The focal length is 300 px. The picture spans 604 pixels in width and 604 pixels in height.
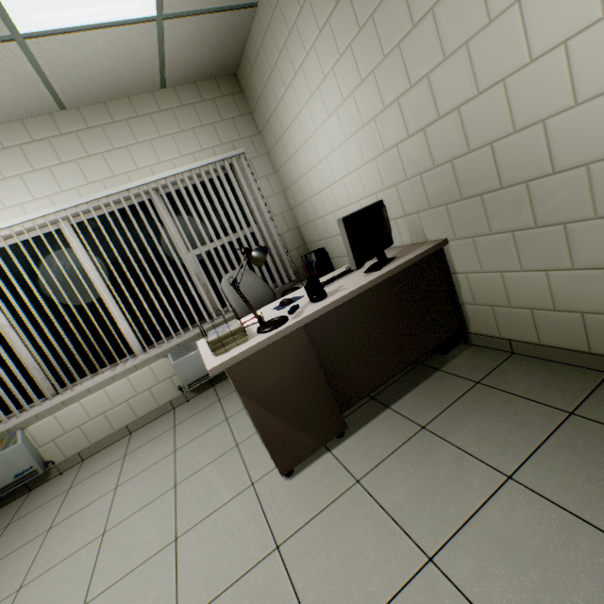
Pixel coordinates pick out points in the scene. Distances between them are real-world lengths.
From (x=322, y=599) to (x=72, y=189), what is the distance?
3.86m

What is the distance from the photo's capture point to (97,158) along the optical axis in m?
3.15

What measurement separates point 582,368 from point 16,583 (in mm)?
3729

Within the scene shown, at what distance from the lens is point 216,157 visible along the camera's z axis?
137 inches

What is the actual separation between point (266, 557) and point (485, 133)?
2.42 m

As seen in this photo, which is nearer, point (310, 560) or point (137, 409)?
point (310, 560)

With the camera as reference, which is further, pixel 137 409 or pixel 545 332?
pixel 137 409

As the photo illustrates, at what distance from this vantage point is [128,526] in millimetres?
2018

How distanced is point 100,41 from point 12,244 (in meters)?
2.11

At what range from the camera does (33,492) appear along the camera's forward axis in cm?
304

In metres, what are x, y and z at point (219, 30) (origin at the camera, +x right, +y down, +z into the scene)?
(-0.78, -2.55, 2.84)

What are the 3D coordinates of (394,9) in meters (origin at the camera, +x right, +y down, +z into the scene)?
(0.53, -1.68, 1.74)

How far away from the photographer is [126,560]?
1759mm

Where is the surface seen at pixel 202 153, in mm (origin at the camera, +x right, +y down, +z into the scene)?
(-1170, -1747, 3549)

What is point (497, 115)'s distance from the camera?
1.54 m

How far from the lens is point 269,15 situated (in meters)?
2.67

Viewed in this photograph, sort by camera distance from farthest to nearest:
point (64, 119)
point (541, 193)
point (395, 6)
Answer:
point (64, 119)
point (395, 6)
point (541, 193)

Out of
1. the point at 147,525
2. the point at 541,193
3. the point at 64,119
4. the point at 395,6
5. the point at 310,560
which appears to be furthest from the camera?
the point at 64,119

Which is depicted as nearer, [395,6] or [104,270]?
[395,6]

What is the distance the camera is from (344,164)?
2713 mm

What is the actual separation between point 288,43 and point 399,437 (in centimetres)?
324

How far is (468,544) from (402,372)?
130 centimetres

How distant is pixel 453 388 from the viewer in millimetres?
1995
